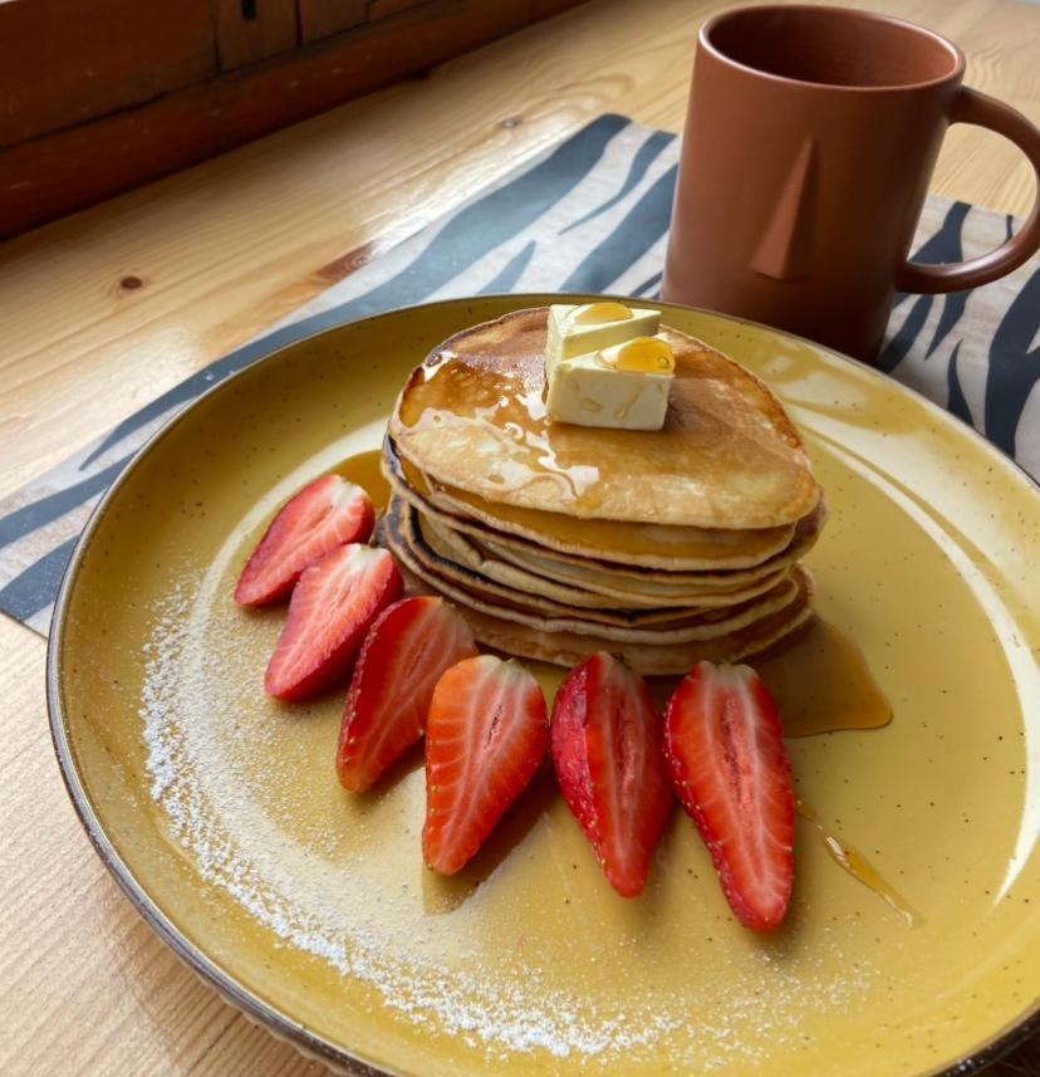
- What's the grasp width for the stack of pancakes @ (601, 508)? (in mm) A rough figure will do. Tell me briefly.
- About 103 mm across.
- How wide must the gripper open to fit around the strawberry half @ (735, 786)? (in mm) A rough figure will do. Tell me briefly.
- The strawberry half @ (735, 786): about 25 mm.
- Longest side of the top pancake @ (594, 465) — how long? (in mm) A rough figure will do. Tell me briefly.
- Best guess, 100 mm.
